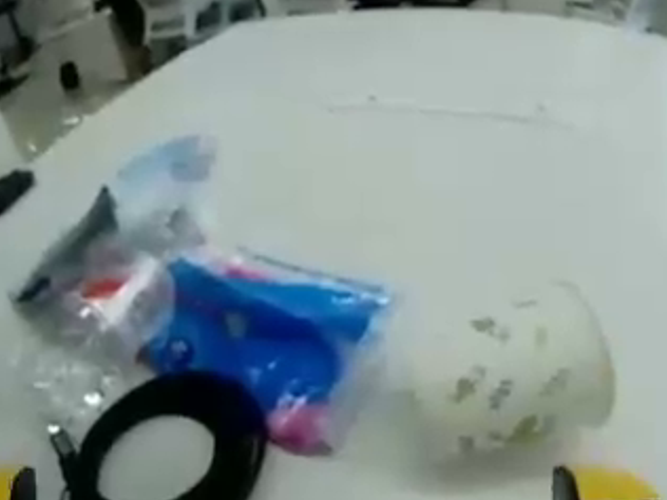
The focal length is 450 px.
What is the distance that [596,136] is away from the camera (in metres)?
0.39

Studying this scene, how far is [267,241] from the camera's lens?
0.33m

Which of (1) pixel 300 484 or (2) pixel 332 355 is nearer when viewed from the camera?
(1) pixel 300 484

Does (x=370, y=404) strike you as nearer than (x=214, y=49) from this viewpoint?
Yes

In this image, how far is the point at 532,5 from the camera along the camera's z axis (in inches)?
93.54

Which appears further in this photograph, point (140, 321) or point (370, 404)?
point (140, 321)

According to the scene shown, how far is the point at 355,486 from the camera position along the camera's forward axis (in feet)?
0.60

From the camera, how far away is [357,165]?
0.39m

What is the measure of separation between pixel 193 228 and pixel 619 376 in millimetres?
276

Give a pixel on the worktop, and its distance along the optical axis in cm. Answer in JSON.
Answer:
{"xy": [619, 140], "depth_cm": 38.4}

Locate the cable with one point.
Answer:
(165, 467)

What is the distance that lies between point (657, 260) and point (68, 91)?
203.85 inches

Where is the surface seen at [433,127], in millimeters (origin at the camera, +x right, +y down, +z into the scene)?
(102, -123, 433)

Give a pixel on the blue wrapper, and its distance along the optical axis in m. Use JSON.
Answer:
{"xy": [281, 334], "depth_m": 0.235}

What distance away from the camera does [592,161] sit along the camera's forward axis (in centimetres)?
35.8

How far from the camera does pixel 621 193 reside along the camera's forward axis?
320 millimetres

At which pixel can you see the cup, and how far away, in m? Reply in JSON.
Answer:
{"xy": [518, 380], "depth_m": 0.155}

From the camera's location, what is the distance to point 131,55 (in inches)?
124.27

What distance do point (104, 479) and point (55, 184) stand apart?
42.6cm

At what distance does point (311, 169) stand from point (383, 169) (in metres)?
0.07

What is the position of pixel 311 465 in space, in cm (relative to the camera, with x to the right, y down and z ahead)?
(-0.9, 10.0, 19.2)
